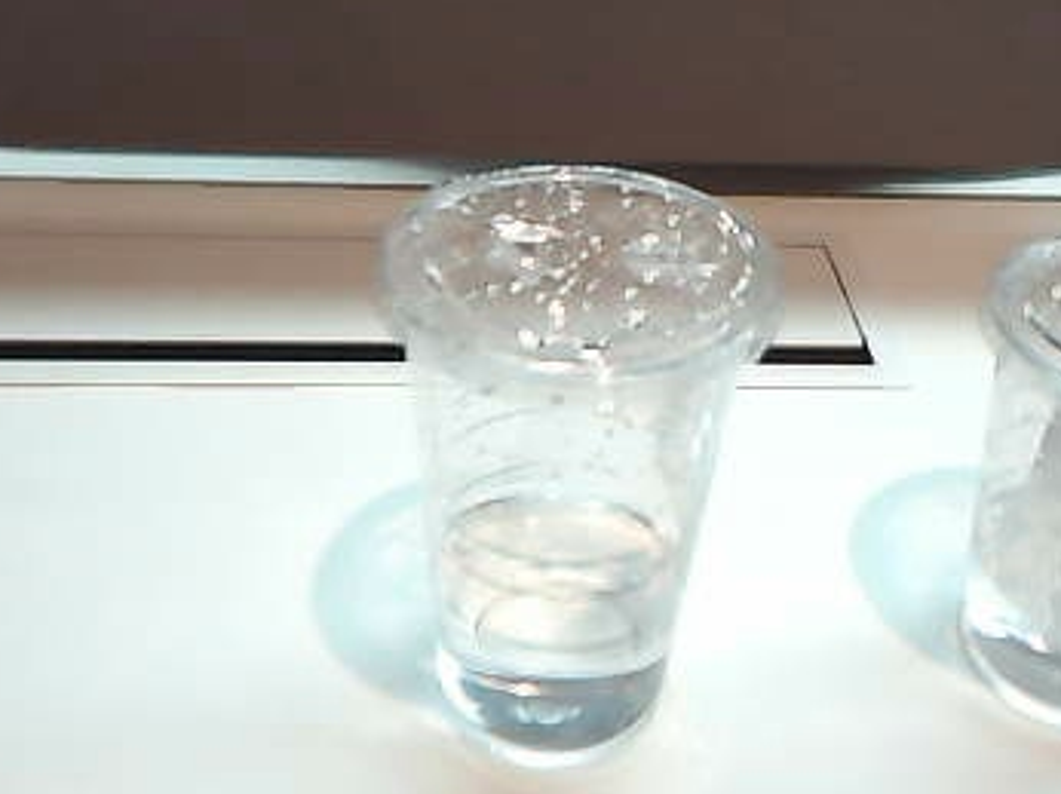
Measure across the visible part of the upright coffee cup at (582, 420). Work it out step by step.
Actual size: about 16.4 cm
Edges: (582, 170), (582, 755)
Size in pixels = 755 - 170 = 585 px
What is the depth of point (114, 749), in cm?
38.1
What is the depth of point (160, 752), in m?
0.382
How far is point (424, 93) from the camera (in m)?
0.626
